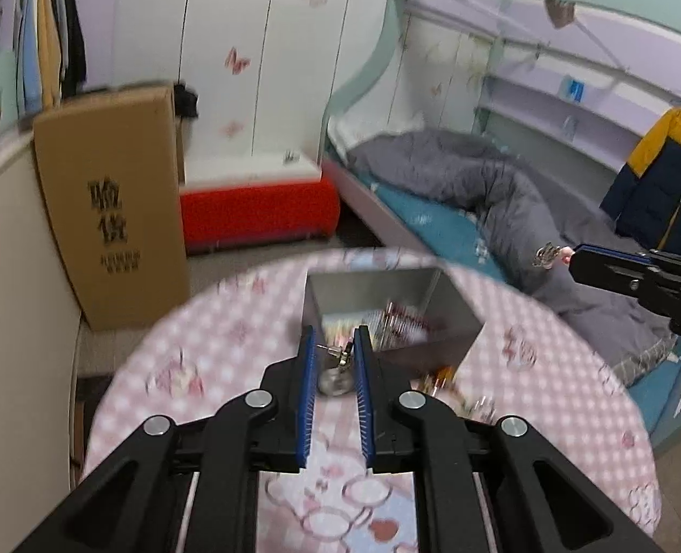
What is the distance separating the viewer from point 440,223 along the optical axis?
118.1 centimetres

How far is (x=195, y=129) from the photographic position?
1.387m

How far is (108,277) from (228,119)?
3.140 ft

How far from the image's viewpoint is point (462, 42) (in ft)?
5.255

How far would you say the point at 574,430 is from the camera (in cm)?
25.3

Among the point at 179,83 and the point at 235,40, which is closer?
the point at 179,83

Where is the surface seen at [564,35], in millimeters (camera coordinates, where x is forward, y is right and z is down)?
(1217, 1332, -1374)

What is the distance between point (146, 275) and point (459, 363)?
3.437ft

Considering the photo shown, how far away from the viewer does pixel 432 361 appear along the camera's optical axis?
0.913 ft

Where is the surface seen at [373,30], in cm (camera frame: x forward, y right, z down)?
(140.0, 18.0, -128.3)

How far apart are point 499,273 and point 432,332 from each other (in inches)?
29.32

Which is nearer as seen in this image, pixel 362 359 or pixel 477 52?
pixel 362 359

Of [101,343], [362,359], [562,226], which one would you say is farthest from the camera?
[562,226]

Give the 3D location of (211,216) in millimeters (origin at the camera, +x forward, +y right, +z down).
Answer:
(1341, -553, -251)

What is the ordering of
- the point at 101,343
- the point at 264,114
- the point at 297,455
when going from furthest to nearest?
the point at 264,114 → the point at 101,343 → the point at 297,455

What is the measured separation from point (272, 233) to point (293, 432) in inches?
59.87

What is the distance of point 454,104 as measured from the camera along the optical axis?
188.4cm

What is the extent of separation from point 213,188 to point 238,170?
18.4 cm

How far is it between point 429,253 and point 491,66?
166.9cm

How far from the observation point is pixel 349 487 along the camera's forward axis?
21.1cm

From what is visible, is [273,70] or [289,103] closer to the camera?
[273,70]

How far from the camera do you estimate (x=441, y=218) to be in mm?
1216

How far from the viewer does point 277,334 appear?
0.319 m
